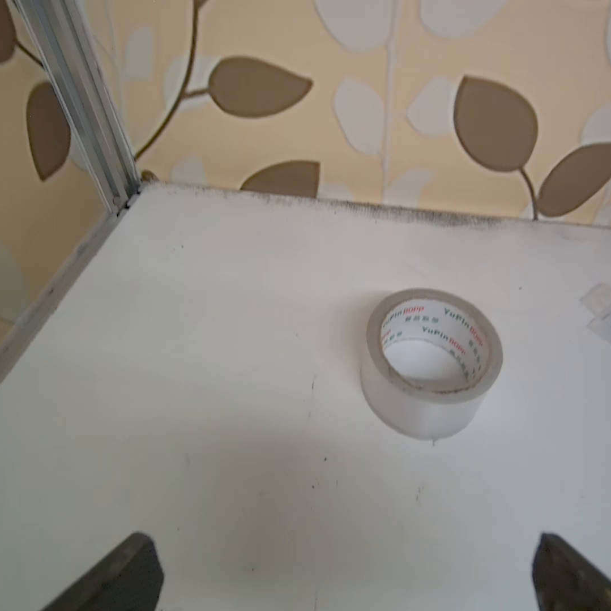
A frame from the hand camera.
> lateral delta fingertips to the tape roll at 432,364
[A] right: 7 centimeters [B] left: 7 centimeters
[A] right: 7 centimeters
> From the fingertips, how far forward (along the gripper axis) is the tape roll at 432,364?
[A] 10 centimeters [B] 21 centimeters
[B] 21 centimeters
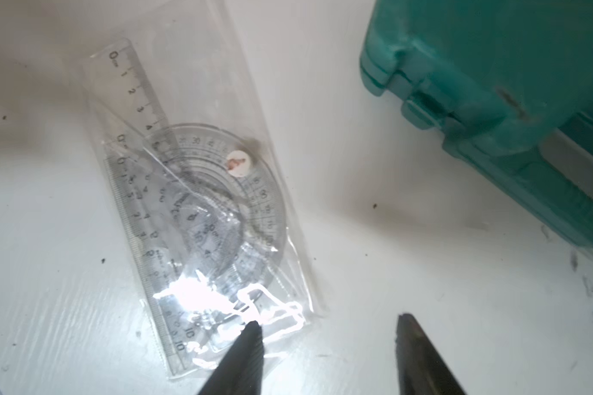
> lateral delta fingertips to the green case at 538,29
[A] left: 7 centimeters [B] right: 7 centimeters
[B] right: 7 centimeters
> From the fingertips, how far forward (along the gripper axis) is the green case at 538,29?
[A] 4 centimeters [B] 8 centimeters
[A] 4 centimeters
